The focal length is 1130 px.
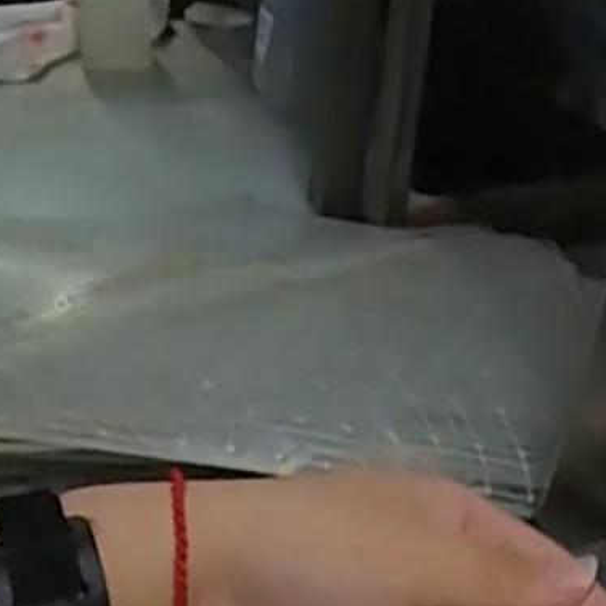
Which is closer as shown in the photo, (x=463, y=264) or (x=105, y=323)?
(x=105, y=323)

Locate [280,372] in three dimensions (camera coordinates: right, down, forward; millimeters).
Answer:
(-9, 29, 467)

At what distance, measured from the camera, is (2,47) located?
2.860 feet

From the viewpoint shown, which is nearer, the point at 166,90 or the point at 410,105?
the point at 410,105

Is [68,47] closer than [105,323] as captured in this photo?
No

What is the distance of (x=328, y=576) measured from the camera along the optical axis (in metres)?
0.347

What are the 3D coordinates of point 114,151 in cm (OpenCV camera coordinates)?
(-13.4, -10.8, 80.9)

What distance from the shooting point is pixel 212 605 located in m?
0.363

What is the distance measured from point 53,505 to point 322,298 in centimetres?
18.6

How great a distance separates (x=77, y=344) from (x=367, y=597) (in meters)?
0.184

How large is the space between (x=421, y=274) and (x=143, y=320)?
0.135 meters

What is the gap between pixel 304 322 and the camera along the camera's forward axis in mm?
493

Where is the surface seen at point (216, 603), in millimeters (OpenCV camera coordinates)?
(-28, 97, 362)

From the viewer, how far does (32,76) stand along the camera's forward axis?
876mm

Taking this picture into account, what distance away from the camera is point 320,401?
461 mm

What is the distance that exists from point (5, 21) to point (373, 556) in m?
0.649

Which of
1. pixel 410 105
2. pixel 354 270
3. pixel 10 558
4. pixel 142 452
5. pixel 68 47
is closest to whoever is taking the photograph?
pixel 10 558

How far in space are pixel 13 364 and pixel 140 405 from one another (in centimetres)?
5.6

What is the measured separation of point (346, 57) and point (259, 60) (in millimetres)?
218

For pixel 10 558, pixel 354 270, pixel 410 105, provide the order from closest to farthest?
1. pixel 10 558
2. pixel 354 270
3. pixel 410 105

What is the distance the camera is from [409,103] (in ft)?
2.001

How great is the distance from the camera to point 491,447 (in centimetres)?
46.9

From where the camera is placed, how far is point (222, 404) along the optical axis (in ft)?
1.471
